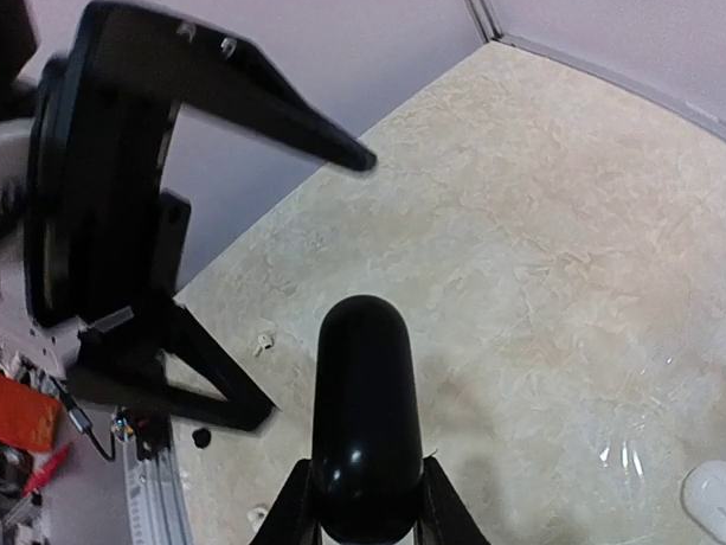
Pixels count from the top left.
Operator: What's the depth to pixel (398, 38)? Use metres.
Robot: I'd say 0.557 metres.
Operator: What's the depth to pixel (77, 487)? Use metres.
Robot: I'd say 0.514 metres.
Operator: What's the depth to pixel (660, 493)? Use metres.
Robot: I'd say 0.190 metres.
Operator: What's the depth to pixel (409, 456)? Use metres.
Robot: I'd say 0.075 metres.
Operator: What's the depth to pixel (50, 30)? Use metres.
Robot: I'd say 0.348 metres.
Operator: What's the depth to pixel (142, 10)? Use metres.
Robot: I'd say 0.077 metres.
